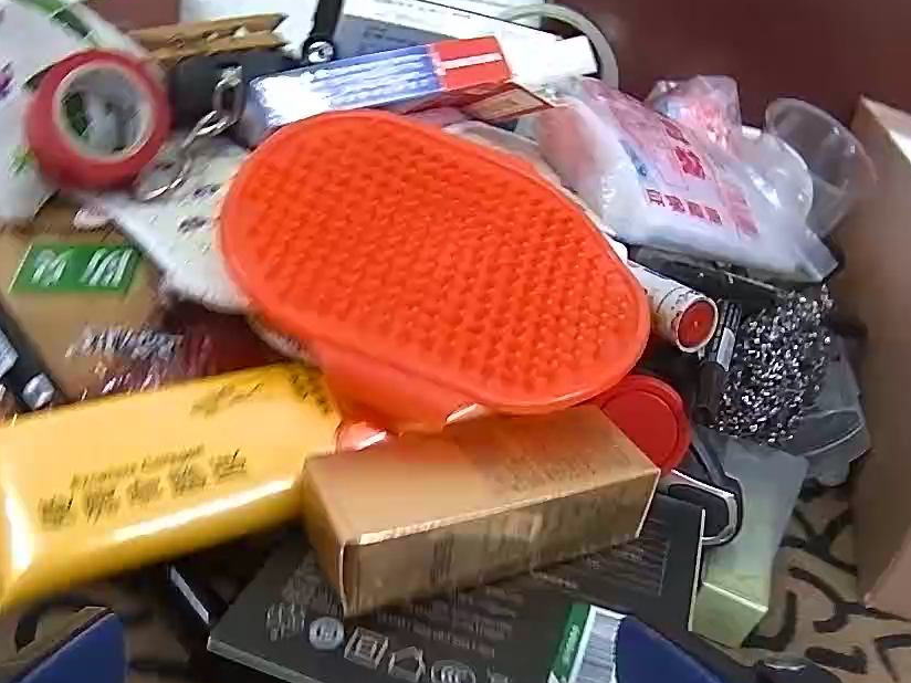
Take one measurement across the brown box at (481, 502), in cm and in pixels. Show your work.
Actual size ≈ 3.7 cm
Opposite edges: (462, 424), (501, 577)
Size in pixels = sqrt((501 - 462)^2 + (577 - 424)^2) = 158 px
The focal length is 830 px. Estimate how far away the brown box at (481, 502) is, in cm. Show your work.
Depth = focal length * actual size / size in pixels = 830 * 3.7 / 158 = 19.4 cm
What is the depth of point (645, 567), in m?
0.20
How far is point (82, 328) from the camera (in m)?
0.23
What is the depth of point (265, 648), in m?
0.17
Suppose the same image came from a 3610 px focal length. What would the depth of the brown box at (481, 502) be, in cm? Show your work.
Depth = focal length * actual size / size in pixels = 3610 * 3.7 / 158 = 84.5 cm
